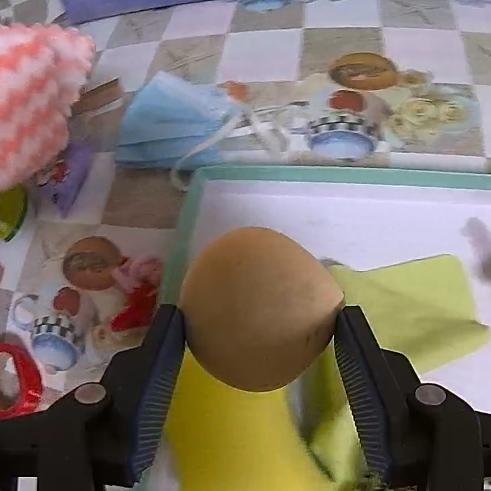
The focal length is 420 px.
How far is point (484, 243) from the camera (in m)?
0.218
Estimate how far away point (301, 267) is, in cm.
11.8
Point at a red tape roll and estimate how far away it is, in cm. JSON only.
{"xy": [11, 379], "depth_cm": 24.7}
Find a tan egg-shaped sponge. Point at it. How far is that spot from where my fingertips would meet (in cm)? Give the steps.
Where the fingertips would meet: pixel (258, 319), depth ≈ 12.9 cm
Tan egg-shaped sponge: pixel (258, 311), depth ≈ 11.4 cm
Ahead = object depth - fingertip depth = 11.4 - 12.9 = -1.5 cm
Right of the fingertips ≈ 0.0 cm
Down from the fingertips ≈ -0.7 cm
Total distance = sqrt(ahead^2 + right^2 + down^2) = sqrt((-1.5)^2 + 0.0^2 + (-0.7)^2) = 1.7 cm
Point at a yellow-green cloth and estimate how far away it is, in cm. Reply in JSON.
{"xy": [410, 304], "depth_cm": 21.2}
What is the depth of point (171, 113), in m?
0.288
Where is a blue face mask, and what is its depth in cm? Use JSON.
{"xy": [174, 122], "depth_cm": 28.2}
